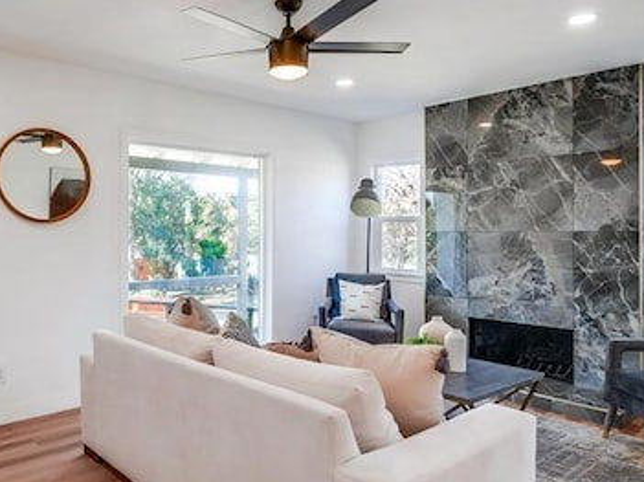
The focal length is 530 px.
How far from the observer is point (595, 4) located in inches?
122

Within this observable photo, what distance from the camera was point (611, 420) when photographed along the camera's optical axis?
372 cm

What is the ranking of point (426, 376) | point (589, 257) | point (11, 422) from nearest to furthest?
point (426, 376), point (11, 422), point (589, 257)

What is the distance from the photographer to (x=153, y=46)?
134 inches

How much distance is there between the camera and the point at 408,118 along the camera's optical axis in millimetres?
5742

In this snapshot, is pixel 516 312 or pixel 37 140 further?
pixel 516 312

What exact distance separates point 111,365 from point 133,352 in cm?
28

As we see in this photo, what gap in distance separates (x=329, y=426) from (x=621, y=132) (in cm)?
372

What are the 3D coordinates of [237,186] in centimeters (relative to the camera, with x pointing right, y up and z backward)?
(-84, 54, -511)

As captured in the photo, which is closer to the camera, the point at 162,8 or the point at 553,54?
the point at 162,8

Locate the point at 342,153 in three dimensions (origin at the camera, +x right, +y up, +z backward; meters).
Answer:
(0.19, 0.98, -5.97)

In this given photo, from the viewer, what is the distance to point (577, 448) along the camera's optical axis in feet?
11.5

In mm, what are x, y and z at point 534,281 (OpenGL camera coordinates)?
(1757, -337, -4821)

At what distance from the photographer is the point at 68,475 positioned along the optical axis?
275 cm

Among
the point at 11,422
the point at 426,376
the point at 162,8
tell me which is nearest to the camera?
the point at 426,376

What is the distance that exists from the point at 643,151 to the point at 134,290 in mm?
4060

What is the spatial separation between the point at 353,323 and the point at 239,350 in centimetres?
283

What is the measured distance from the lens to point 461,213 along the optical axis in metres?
5.23

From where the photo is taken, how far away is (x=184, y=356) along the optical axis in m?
2.40

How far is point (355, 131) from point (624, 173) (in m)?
2.70

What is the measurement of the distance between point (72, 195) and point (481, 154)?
11.7 ft

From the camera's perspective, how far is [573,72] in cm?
444

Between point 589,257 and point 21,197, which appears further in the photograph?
point 589,257
